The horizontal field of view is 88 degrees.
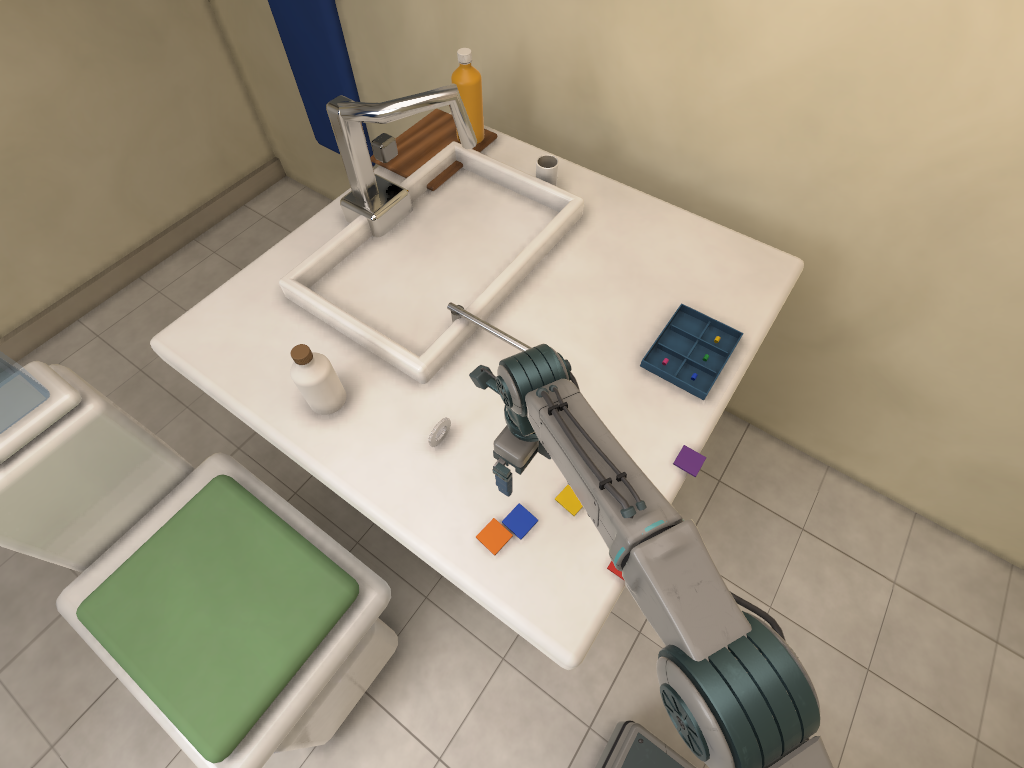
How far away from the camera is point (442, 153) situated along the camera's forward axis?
4.370ft

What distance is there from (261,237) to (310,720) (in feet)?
6.926

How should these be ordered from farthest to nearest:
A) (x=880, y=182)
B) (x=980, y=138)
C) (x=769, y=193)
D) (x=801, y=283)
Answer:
(x=801, y=283) > (x=769, y=193) > (x=880, y=182) > (x=980, y=138)

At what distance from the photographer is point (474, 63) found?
5.135ft

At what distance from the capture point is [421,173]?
50.88 inches

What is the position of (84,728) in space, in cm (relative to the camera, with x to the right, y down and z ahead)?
(-120.7, 97.2, 148.7)

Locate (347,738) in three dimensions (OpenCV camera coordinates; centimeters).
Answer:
(-46.0, 99.1, 147.3)

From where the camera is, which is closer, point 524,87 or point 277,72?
point 524,87

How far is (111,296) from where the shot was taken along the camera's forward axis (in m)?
2.333

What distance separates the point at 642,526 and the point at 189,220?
272.5 cm

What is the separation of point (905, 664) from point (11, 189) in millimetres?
3349

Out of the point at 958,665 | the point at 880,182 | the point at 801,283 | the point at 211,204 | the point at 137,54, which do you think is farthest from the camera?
the point at 211,204

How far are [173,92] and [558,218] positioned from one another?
1956mm

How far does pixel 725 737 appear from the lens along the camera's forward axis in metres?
0.374

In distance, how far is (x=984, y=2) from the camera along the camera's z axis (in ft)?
2.876

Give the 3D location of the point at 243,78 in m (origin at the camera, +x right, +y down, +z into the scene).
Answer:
(-1.200, -1.365, 2.355)

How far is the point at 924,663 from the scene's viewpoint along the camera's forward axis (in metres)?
1.568

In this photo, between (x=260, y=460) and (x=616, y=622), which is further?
(x=260, y=460)

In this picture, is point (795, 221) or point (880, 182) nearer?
point (880, 182)

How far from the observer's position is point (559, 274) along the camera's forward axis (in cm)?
118.1

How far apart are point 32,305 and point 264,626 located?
6.222ft

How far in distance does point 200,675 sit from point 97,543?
0.453 meters

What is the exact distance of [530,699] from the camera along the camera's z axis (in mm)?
1522
